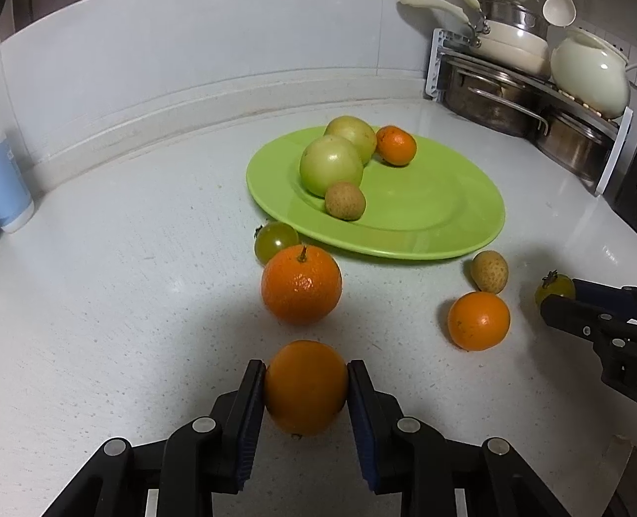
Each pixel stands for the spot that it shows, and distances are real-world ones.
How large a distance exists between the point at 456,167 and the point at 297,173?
15.5 centimetres

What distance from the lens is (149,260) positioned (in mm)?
188

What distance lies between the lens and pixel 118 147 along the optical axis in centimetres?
32.6

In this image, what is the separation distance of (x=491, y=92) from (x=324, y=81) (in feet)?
0.948

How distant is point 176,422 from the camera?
112 mm

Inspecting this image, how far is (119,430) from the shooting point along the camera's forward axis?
0.104m

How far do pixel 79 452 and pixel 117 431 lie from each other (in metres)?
0.028

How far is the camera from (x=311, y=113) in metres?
0.416

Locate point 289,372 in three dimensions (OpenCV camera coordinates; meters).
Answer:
(-0.010, 0.039, 0.098)

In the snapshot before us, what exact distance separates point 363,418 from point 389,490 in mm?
23

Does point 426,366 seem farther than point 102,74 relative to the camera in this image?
No

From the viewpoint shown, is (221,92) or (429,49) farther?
(429,49)

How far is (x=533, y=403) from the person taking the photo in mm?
119

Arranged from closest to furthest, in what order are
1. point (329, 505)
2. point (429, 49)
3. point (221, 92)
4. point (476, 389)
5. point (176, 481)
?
point (176, 481) → point (329, 505) → point (476, 389) → point (221, 92) → point (429, 49)

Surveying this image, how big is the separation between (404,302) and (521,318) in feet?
0.268

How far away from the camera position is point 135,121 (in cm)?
32.1

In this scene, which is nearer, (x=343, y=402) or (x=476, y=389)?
(x=343, y=402)

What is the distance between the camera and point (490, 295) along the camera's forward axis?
138 millimetres

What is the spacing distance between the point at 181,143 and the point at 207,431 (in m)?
0.368

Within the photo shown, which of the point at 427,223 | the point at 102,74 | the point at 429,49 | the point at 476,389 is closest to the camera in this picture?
the point at 476,389

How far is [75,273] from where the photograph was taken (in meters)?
0.179

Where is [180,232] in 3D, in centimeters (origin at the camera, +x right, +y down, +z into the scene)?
(-10.2, -2.2, 21.0)

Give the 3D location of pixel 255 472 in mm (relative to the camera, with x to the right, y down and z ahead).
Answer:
(-25, 87, 100)
